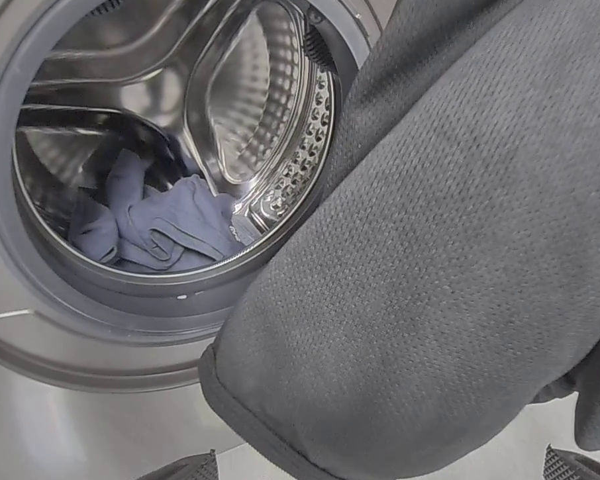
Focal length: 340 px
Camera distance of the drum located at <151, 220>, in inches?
16.2 in

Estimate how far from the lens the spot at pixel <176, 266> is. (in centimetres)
44.1 cm

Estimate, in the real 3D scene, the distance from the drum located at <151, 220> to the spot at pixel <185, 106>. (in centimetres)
18.0 cm

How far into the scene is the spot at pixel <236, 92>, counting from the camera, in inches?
20.7 in

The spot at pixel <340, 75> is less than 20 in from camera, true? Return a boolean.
true

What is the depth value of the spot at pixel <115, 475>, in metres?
0.383 m

